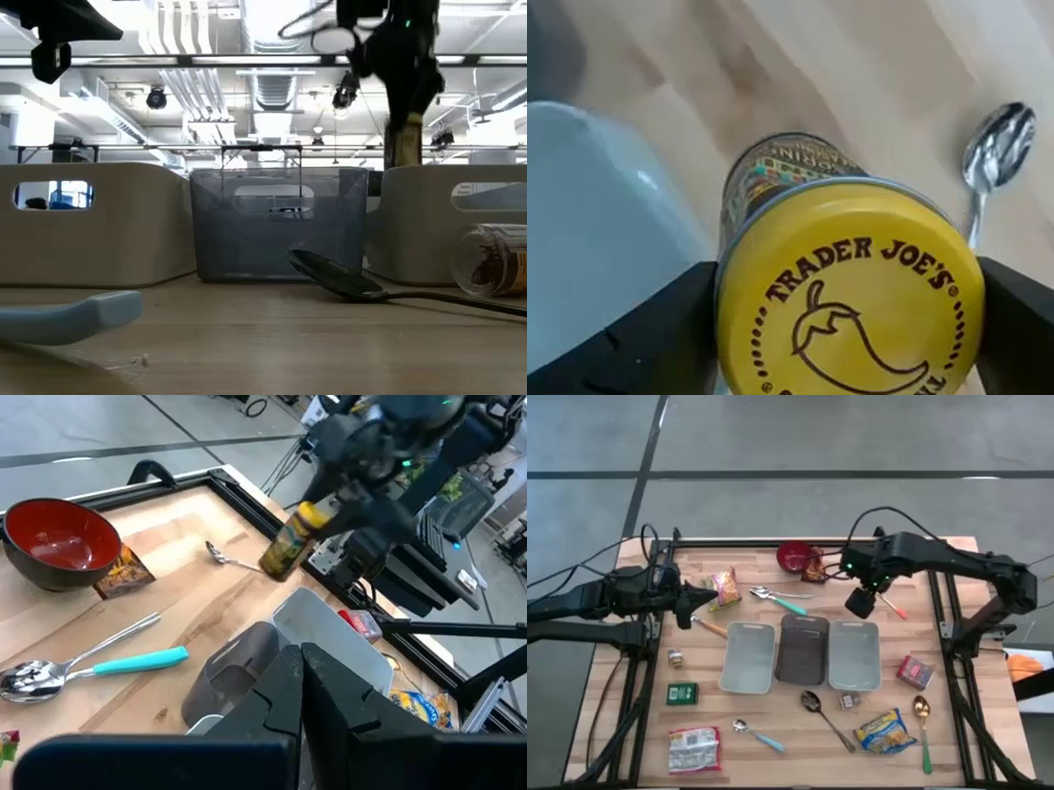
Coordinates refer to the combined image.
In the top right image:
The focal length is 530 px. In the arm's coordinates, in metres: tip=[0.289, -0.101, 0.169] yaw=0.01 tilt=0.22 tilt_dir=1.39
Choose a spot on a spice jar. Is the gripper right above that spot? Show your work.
Spice jar: pixel (785, 171)
Where the gripper would land: (852, 287)
Gap right in the picture ≈ -0.014 m
Gap up in the picture ≈ 0.022 m
Picture right, in the arm's axes = (cos(yaw), sin(yaw)) = (cos(0.01), sin(0.01)) = (1.000, 0.010)
Picture up, in the arm's axes = (-sin(yaw), cos(yaw)) = (-0.010, 1.000)
Move = gap right × picture right + gap up × picture up = -0.014 × (1.000, 0.010) + 0.022 × (-0.010, 1.000) = (-0.014, 0.022) m
Goal = tip + move = (0.289, -0.101) + (-0.014, 0.022) = (0.275, -0.079) m
Length of the move = √((-0.014)² + 0.022²) = 0.026 m
Lined up (within 0.02 m)? 0.026 ≥ 0.02, so no
